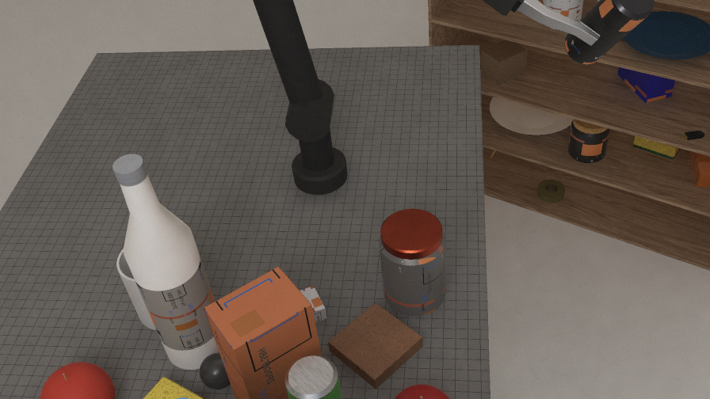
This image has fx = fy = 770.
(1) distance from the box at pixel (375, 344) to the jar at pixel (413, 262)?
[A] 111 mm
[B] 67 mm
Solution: A
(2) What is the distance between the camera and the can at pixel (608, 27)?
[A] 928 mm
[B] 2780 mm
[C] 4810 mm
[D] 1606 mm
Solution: A
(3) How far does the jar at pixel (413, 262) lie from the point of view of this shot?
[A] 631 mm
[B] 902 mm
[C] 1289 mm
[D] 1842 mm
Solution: B
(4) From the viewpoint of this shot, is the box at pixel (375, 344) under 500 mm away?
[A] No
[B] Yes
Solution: A
